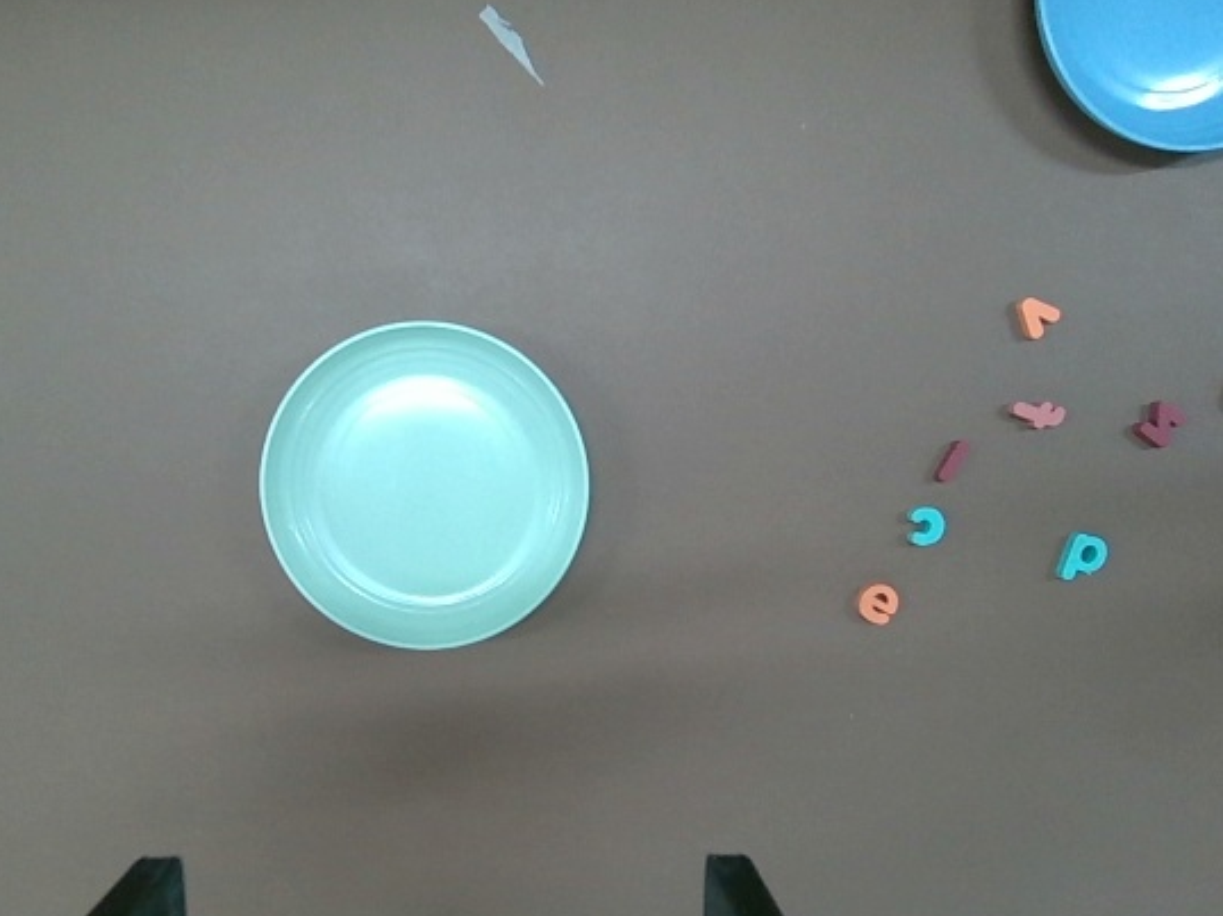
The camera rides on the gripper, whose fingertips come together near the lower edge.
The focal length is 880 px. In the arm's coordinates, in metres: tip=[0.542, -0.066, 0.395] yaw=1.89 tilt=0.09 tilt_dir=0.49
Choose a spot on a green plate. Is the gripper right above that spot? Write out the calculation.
Green plate: pixel (421, 485)
Where the gripper would land: (476, 530)
Offset right in the picture ≈ -0.033 m
Offset up in the picture ≈ 0.029 m
Picture right, in the arm's axes = (cos(yaw), sin(yaw)) = (cos(1.89), sin(1.89)) = (-0.314, 0.949)
Picture up, in the arm's axes = (-sin(yaw), cos(yaw)) = (-0.949, -0.314)
Move = offset right * picture right + offset up * picture up = -0.033 * (-0.314, 0.949) + 0.029 * (-0.949, -0.314) = (-0.017, -0.040) m
Goal = tip + move = (0.542, -0.066) + (-0.017, -0.040) = (0.525, -0.106) m
Length of the move = sqrt((-0.017)^2 + (-0.040)^2) = 0.043 m
Lined up (within 0.02 m)? 0.043 >= 0.02, so no
